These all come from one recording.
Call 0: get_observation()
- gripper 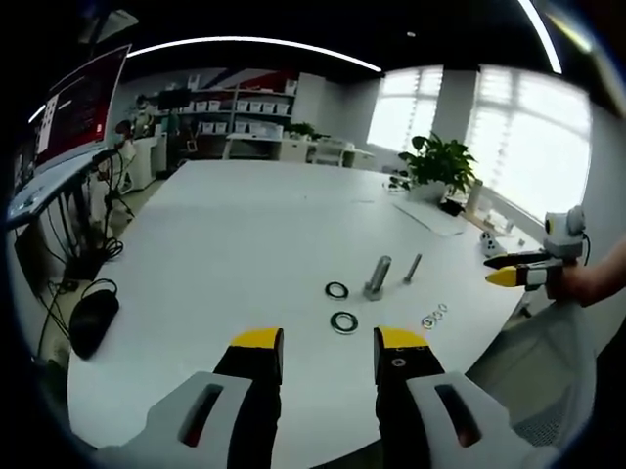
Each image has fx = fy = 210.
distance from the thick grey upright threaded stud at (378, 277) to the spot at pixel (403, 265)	141 mm
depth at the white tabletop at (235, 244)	352 mm
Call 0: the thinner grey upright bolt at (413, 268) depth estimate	332 mm
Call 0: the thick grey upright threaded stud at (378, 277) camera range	284 mm
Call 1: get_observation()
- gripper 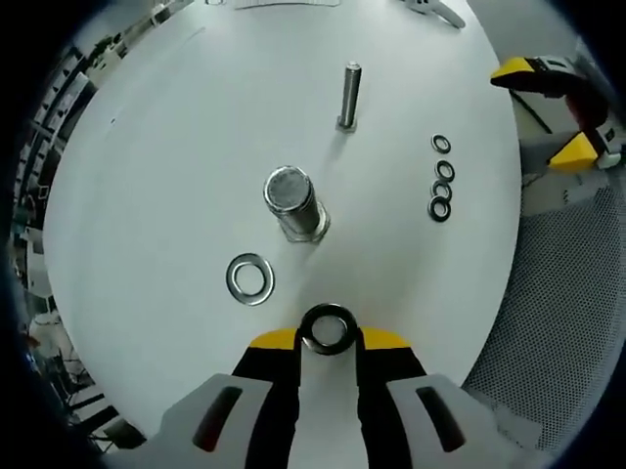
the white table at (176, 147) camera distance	152 mm
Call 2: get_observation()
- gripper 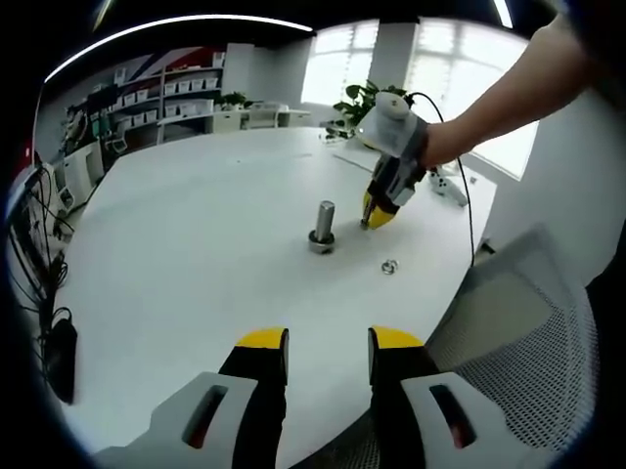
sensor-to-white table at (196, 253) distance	239 mm
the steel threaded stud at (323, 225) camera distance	261 mm
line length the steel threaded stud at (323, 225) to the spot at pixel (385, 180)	131 mm
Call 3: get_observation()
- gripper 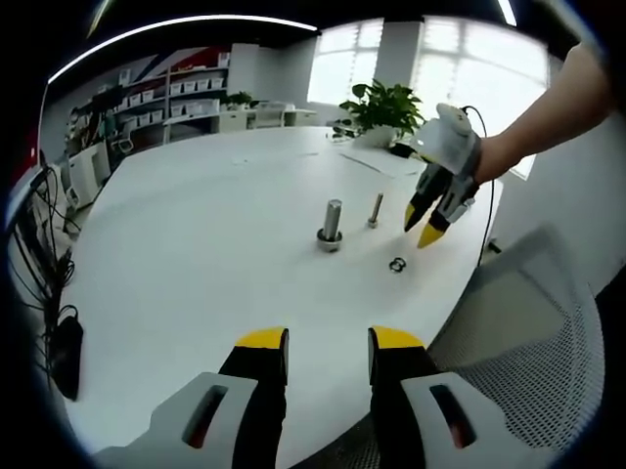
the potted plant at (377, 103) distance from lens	815 mm
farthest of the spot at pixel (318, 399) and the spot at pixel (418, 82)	the spot at pixel (418, 82)
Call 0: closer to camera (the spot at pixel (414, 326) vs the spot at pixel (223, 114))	the spot at pixel (414, 326)
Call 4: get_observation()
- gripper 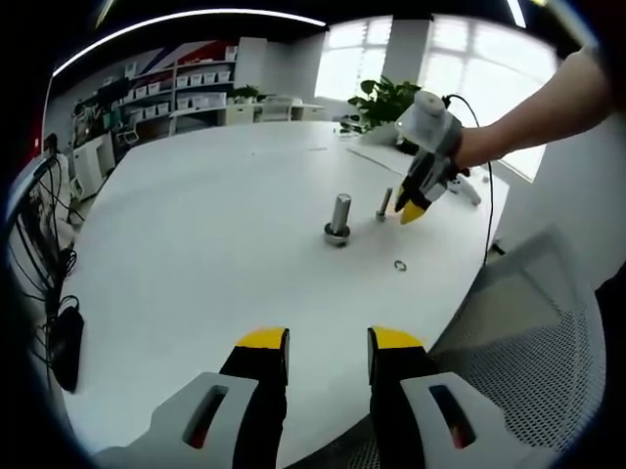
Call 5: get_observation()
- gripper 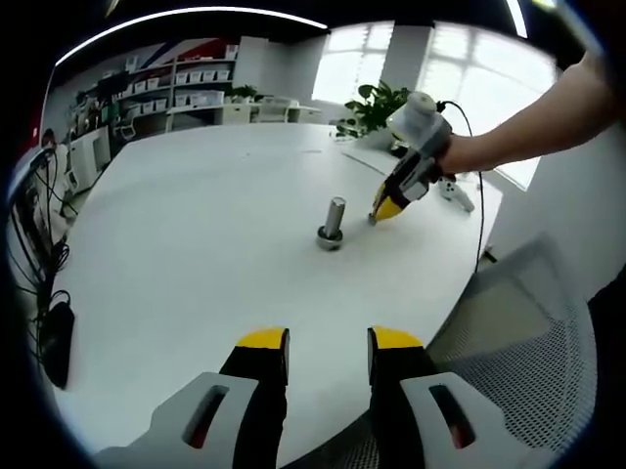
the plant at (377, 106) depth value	821 mm
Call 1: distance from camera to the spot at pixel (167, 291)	137 mm
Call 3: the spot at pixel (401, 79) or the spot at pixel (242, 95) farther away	the spot at pixel (242, 95)
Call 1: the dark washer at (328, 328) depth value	127 mm
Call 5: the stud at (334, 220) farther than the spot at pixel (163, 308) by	102 mm
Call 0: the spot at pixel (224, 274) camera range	283 mm
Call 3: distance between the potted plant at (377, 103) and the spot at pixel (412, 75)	2045 mm
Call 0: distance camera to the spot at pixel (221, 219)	419 mm
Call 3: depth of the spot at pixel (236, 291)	209 mm
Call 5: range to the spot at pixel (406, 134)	226 mm
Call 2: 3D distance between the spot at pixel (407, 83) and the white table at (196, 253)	3010 mm
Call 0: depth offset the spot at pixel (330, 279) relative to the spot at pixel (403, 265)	-75 mm
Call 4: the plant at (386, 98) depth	792 mm
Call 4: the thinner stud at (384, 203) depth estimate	331 mm
